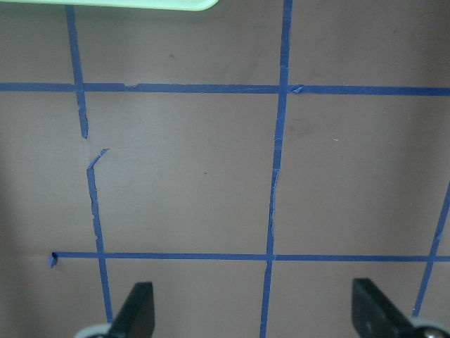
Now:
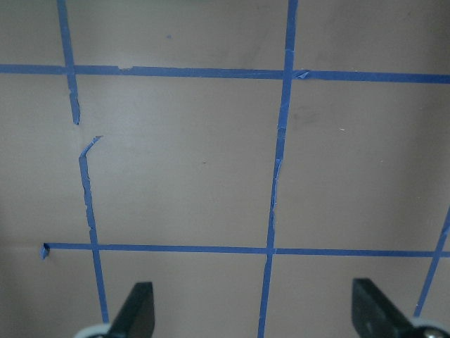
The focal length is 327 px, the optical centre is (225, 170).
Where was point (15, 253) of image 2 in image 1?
[24, 263]
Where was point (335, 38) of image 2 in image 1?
[327, 55]
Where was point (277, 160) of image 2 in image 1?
[274, 169]
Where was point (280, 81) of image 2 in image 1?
[276, 95]
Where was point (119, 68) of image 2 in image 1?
[125, 85]
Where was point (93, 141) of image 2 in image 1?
[100, 154]
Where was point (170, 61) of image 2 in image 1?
[173, 78]
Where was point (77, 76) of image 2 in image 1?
[86, 93]
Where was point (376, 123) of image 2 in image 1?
[368, 133]
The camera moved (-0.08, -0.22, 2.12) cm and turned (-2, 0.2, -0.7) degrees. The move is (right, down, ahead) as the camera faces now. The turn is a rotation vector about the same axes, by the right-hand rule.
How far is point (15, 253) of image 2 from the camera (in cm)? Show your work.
In image 1: (24, 263)
Lens distortion: small
Corrected for the turn = (24, 263) rotated by (2, -0.2, 0.7) degrees = (23, 249)
Disparity in x = 23 - 15 = 8 px, too small to triangulate
Estimated depth ≈ 45.6 cm
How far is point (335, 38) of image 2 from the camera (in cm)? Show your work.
In image 1: (327, 55)
Lens distortion: small
Corrected for the turn = (327, 55) rotated by (2, -0.2, 0.7) degrees = (329, 43)
Disparity in x = 329 - 335 = -6 px, too small to triangulate
Estimated depth ≈ 35.2 cm
